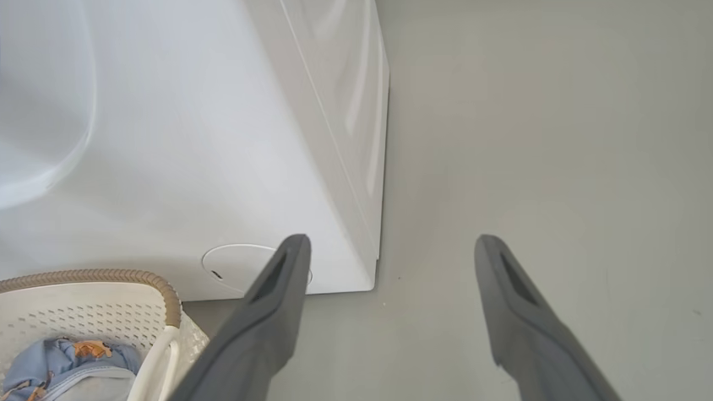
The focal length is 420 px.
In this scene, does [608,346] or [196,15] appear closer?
[196,15]

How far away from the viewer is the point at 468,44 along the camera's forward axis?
2.279 feet

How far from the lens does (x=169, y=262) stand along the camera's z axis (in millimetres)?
405

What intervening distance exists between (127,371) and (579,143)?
22.66 inches

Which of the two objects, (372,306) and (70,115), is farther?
(372,306)

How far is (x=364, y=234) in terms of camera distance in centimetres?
40.2

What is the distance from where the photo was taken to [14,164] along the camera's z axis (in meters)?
0.33

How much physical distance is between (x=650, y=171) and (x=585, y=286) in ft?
0.57

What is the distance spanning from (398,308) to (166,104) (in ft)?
0.97

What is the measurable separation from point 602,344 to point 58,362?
529 mm

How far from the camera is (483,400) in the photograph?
361 mm

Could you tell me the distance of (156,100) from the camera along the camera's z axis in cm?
24.5

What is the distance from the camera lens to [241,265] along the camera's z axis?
0.40 m

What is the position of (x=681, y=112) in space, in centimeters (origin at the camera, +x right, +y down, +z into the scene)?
(41.5, -11.2, 49.8)

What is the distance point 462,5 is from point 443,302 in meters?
0.61

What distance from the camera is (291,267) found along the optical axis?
8.4 cm

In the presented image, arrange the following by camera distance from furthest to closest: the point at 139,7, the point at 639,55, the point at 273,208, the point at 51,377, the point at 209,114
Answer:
the point at 639,55
the point at 51,377
the point at 273,208
the point at 209,114
the point at 139,7

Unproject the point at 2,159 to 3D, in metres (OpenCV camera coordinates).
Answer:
(-0.277, -0.032, 0.327)

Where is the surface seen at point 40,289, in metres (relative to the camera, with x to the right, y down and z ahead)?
(-0.305, 0.086, 0.411)

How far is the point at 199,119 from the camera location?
0.25 metres

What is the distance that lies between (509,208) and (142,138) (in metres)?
0.38

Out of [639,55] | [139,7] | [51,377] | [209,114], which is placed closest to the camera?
[139,7]
